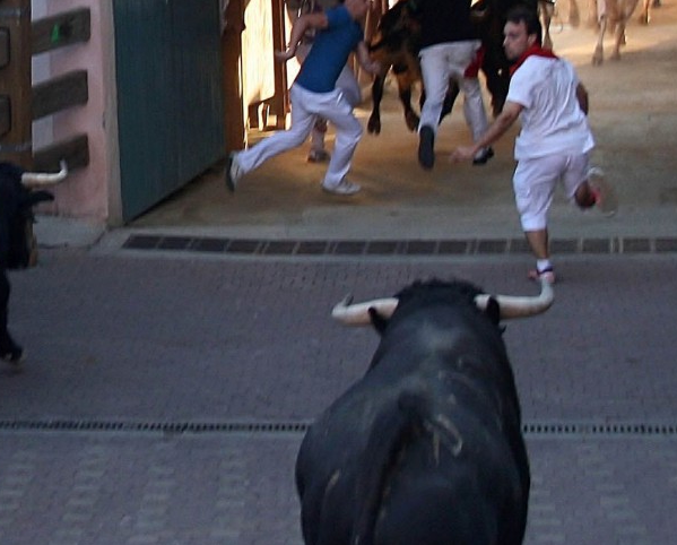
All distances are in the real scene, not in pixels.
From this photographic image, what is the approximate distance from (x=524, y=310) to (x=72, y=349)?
14.6 ft

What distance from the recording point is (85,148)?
12611 millimetres

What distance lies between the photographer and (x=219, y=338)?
1014cm

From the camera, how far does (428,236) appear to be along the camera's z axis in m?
12.5

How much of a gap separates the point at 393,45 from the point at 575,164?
201 inches

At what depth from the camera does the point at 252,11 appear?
692 inches

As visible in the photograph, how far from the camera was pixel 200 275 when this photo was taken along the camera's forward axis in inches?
455

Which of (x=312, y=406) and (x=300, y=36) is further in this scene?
(x=300, y=36)

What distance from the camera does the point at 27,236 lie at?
1013 centimetres

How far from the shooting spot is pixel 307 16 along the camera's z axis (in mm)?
13757

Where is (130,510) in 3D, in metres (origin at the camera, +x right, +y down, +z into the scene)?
(-0.78, 0.90, 7.53)

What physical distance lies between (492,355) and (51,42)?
6929 mm

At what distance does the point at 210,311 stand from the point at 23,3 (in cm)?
230

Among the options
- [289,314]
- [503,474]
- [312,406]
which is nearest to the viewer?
[503,474]

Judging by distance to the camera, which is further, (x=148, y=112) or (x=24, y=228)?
(x=148, y=112)

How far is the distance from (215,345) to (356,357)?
2.55 ft

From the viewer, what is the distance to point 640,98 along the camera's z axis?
18.8m

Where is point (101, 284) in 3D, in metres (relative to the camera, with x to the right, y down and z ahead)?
(-1.35, 0.07, 11.34)

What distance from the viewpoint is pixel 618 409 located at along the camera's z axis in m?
8.75

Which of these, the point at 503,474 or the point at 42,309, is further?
the point at 42,309

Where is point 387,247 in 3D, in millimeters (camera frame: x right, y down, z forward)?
(293, -154, 12178)

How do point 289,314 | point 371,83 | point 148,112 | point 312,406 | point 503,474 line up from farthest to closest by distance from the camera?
point 371,83 → point 148,112 → point 289,314 → point 312,406 → point 503,474

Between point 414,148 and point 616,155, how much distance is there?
1665mm
